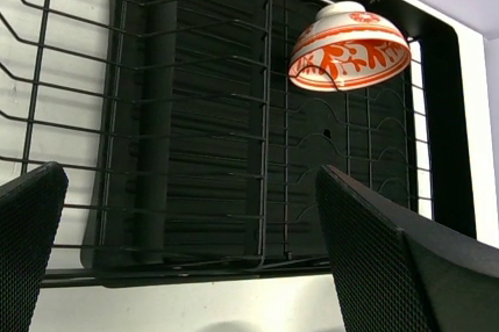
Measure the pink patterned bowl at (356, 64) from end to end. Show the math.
Real size ≈ 10.1 cm
Endpoints: (294, 46), (408, 46)
Size in the image = 408 - 294 = 114 px
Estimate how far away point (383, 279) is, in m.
0.095
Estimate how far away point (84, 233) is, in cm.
37.0
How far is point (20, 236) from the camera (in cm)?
11.4
